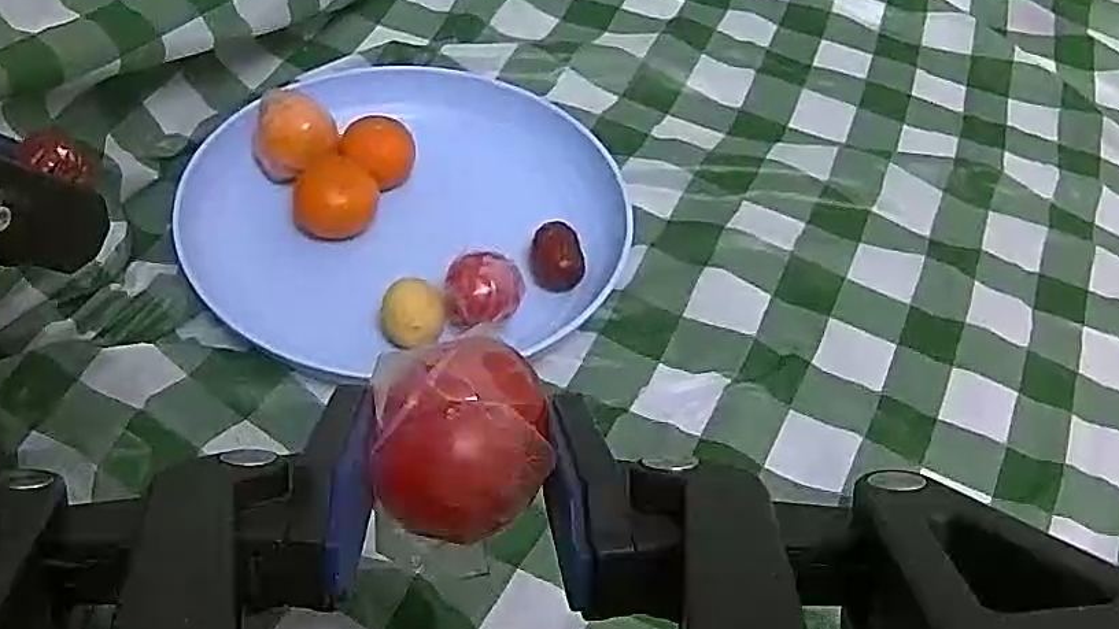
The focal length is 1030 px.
Q1. If a cloth were dragged sideways across the view toward the left, which would be the final one it met, the orange at column 336, row 200 or the wrinkled brown date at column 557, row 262?
[A] the wrinkled brown date
[B] the orange
A1. B

Q2. A curtain drawn sideways across the camera's view hides the orange at column 336, row 200 sooner than the wrinkled brown date. Was it drawn from the left or right?
[A] right
[B] left
A2. B

